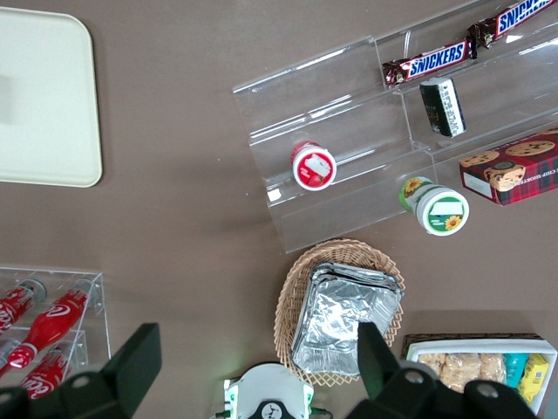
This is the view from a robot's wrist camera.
Please compute the straight-line distance between the surface at <316, 395> and the surface at <150, 210>. Answer in inches.

approx. 19.9 inches

In this image, which is closer: the surface at <338, 372> or the surface at <140, 361>?

the surface at <140, 361>

The surface at <146, 373> is it farther from camera than the surface at <316, 395>?

no

